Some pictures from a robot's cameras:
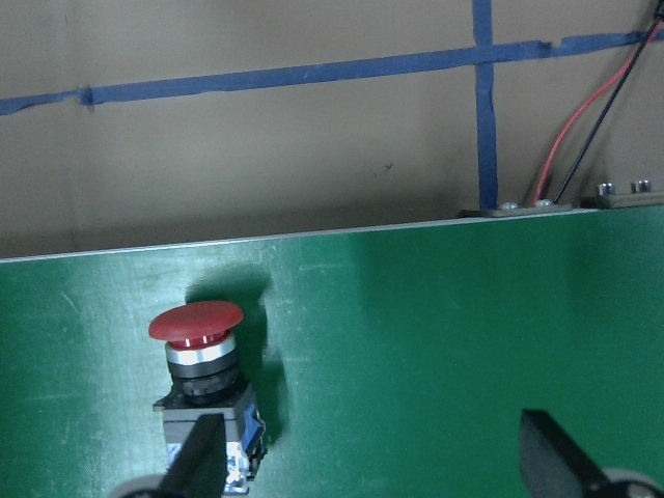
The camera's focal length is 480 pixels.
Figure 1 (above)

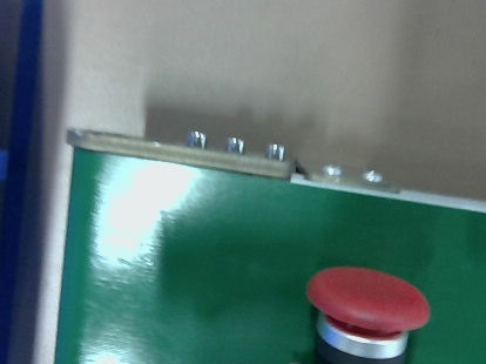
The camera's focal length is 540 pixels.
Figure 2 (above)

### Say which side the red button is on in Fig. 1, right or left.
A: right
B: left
B

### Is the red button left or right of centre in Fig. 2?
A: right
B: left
A

